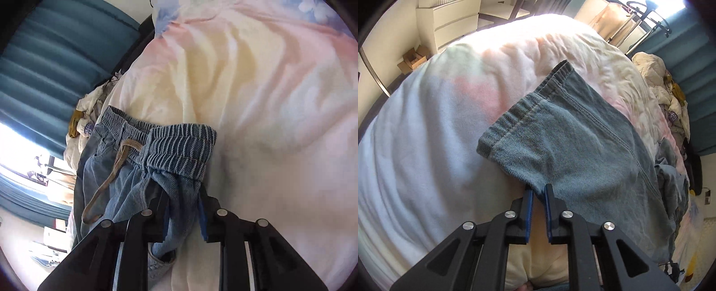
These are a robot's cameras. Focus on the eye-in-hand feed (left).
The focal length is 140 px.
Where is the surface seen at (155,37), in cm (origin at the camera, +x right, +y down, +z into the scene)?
(-11.0, -47.4, 42.2)

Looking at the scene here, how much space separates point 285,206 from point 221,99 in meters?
0.137

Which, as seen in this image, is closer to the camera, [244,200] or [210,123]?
[244,200]

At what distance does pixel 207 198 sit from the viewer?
0.302 ft

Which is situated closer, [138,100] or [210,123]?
[210,123]

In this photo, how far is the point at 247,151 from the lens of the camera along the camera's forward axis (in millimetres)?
124

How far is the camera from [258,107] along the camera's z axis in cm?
11.9

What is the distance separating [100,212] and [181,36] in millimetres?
479

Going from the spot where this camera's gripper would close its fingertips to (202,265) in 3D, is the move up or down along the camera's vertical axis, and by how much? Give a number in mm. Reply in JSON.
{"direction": "down", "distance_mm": 90}

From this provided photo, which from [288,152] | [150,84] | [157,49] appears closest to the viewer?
[288,152]

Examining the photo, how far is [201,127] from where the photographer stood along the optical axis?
114 mm

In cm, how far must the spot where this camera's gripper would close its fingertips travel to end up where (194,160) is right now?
3.7

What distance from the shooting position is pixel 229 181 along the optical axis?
130mm

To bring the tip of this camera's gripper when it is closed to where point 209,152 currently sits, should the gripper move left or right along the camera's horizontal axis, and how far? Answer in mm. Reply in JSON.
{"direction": "right", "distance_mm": 21}

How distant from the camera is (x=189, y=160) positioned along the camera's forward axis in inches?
4.22

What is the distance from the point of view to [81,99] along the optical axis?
869 millimetres

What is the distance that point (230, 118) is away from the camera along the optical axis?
0.143m

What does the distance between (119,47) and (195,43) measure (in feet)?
4.508

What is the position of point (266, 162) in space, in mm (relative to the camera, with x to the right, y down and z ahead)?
(77, 10, 107)

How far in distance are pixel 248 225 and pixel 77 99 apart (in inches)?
60.92

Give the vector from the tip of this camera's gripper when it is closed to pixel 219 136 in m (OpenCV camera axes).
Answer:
(0.040, -0.052, 0.019)

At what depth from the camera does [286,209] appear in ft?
0.271

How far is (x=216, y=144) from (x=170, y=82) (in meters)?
0.170

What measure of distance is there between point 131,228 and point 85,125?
0.985 metres

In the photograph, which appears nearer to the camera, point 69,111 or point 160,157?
point 160,157

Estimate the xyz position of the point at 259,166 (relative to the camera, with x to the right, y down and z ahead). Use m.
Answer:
(0.070, 0.015, 0.112)

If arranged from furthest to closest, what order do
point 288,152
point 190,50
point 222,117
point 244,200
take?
point 190,50
point 222,117
point 244,200
point 288,152
